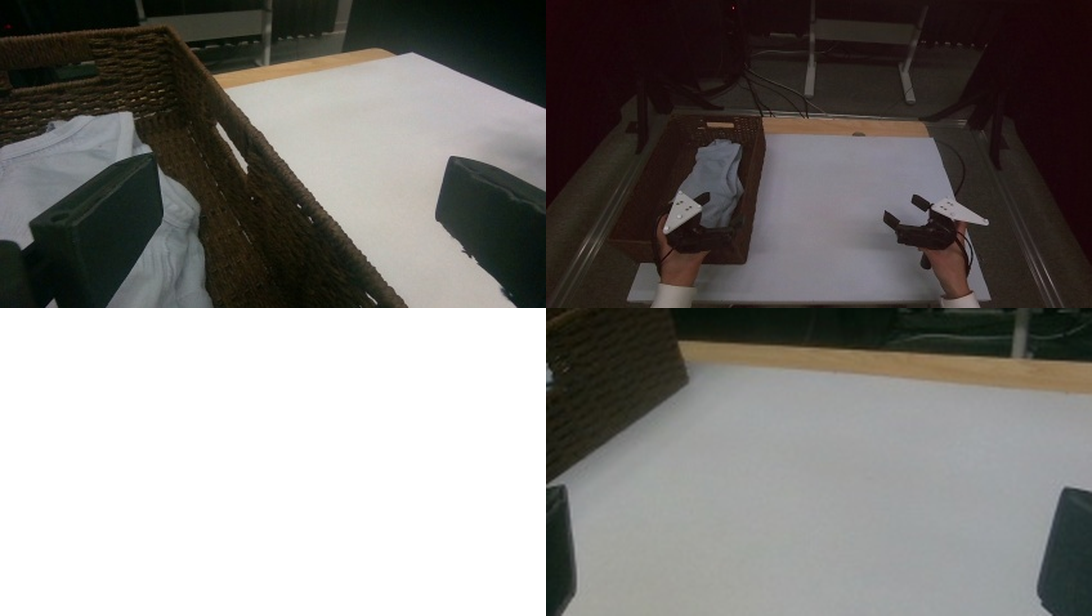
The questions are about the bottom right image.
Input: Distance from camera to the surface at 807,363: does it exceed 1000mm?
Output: no
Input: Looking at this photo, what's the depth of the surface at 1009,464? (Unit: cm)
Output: 33.5cm
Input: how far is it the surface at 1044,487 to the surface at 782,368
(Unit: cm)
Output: 28.9cm
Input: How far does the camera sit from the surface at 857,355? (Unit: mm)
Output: 563mm
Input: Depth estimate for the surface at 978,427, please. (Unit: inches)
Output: 14.8in
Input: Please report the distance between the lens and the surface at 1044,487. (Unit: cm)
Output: 31.3cm
